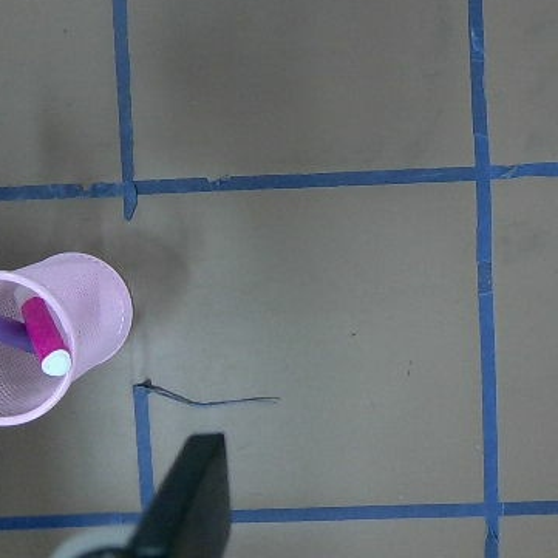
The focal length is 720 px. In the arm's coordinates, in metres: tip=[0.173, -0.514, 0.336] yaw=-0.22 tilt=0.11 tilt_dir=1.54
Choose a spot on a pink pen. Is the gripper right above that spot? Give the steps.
Pink pen: pixel (50, 348)
Spot straight below the gripper: (418, 270)
Offset right in the image ≈ -0.206 m
Offset up in the image ≈ -0.027 m
Image right, in the arm's axes = (cos(yaw), sin(yaw)) = (cos(-0.22), sin(-0.22)) = (0.976, -0.218)
Image up, in the arm's axes = (-sin(yaw), cos(yaw)) = (0.218, 0.976)
Move = offset right × image right + offset up × image up = -0.206 × (0.976, -0.218) + (-0.027) × (0.218, 0.976) = (-0.207, 0.019) m
Goal = tip + move = (0.173, -0.514) + (-0.207, 0.019) = (-0.034, -0.495) m
Length of the move = √((-0.207)² + 0.019²) = 0.208 m
Lined up (within 0.02 m)? 0.208 ≥ 0.02, so no
